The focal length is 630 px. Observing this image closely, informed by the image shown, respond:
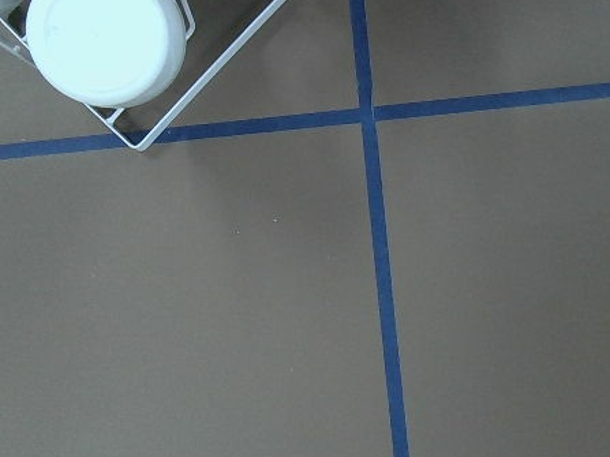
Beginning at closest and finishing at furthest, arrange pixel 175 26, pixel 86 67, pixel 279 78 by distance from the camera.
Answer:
pixel 86 67
pixel 175 26
pixel 279 78

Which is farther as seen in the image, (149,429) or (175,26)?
(149,429)

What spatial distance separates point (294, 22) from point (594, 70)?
0.19m

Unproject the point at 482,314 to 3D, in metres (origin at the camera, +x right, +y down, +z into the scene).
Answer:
(0.114, 0.055, 0.408)

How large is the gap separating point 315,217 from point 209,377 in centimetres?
12.4

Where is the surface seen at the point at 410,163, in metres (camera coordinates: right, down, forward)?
(0.067, -0.042, 0.408)

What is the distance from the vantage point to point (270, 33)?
40.7cm

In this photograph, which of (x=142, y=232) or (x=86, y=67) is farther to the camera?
(x=142, y=232)

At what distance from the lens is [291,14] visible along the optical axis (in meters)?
0.41

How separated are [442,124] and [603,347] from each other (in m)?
0.18

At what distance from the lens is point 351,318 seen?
0.41 meters

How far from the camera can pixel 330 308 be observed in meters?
0.41

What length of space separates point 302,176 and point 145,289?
4.92 inches

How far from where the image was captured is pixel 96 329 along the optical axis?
1.340 ft

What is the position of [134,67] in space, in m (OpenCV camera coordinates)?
(-0.069, -0.066, 0.259)

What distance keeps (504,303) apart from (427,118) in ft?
0.42

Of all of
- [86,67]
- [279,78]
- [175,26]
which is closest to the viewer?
[86,67]

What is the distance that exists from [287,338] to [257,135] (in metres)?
0.13

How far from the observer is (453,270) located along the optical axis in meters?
0.41

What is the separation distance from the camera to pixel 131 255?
40.8cm

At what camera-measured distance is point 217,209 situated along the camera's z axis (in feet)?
1.34

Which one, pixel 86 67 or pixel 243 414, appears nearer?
pixel 86 67

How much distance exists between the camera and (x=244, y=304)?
408mm
